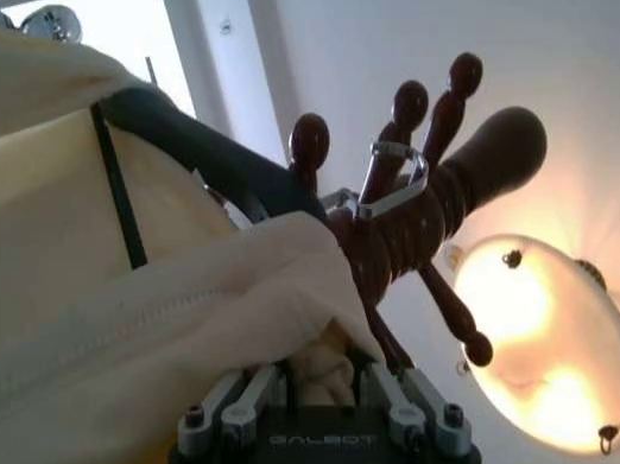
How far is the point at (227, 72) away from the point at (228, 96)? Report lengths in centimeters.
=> approx. 15.5 cm
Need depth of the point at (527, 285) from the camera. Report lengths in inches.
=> approx. 48.5 in
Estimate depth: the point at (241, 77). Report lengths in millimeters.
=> approx. 2866 mm
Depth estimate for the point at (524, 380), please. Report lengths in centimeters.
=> approx. 130.5 cm
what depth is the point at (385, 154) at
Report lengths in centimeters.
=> approx. 34.8 cm
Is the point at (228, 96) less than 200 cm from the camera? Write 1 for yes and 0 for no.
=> 0
